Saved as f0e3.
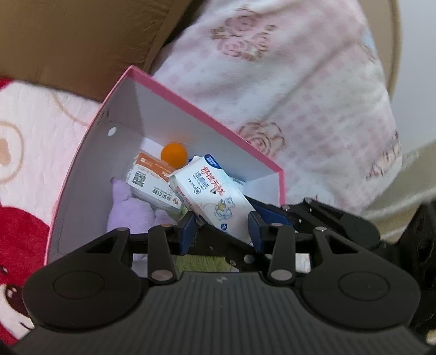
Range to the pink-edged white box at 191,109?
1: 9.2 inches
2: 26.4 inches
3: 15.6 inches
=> 1
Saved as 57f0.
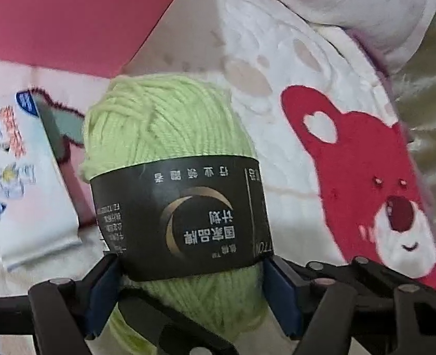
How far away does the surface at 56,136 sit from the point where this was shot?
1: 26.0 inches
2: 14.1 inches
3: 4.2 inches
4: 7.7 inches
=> 4
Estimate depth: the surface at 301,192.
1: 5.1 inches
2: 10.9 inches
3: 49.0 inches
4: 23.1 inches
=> 2
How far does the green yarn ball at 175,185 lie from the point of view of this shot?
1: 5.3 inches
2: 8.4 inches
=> 1
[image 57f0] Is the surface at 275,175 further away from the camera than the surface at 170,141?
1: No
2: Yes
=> 2
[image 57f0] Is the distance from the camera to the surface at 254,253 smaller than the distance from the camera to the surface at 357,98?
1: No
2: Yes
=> 2
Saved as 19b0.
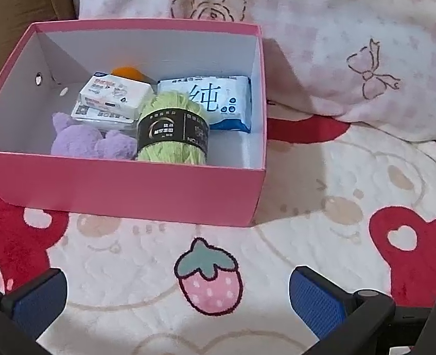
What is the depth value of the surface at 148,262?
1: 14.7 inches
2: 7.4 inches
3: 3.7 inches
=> 1
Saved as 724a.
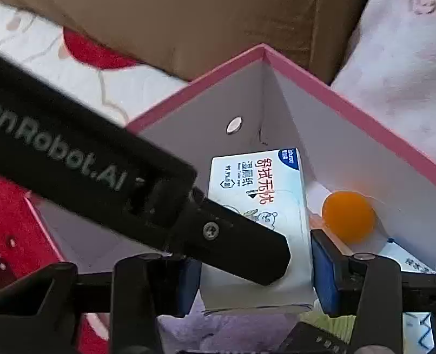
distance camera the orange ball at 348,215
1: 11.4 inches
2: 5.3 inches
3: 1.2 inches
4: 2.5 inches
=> 1
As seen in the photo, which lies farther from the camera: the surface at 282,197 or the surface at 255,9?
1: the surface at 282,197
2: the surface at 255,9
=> 2
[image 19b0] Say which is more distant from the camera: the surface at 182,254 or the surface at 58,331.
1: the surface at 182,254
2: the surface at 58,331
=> 1
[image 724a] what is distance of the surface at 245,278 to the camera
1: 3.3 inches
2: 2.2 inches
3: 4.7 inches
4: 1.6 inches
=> 3
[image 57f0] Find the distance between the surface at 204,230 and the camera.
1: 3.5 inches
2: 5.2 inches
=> 2
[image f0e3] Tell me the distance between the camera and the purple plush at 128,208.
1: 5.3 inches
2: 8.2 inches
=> 2
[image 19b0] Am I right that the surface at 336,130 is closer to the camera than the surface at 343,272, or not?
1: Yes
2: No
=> 2
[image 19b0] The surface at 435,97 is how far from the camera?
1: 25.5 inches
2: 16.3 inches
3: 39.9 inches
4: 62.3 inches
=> 2
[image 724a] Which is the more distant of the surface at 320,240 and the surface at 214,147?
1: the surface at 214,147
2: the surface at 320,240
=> 1
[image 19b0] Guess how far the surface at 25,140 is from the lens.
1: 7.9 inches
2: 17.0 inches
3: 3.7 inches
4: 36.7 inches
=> 2
